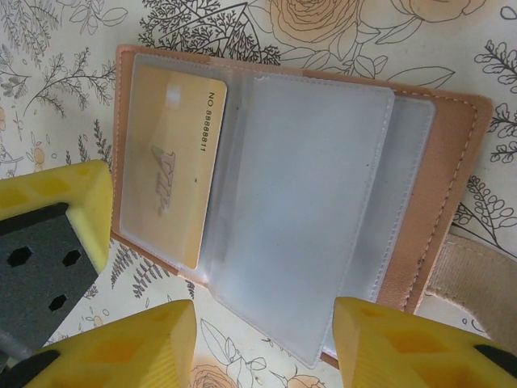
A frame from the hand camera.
What three-part shift, in the hand's frame, reaches the tan card located at 176,107?
A: left: 3.8 cm, then down: 4.8 cm, then forward: 7.3 cm
B: right: 3.8 cm, then down: 4.8 cm, then forward: 7.3 cm
C: right: 3.8 cm, then up: 4.8 cm, then forward: 7.3 cm
D: left: 3.8 cm, then up: 4.8 cm, then forward: 7.3 cm
-> D: left: 3.8 cm, then up: 4.8 cm, then forward: 7.3 cm
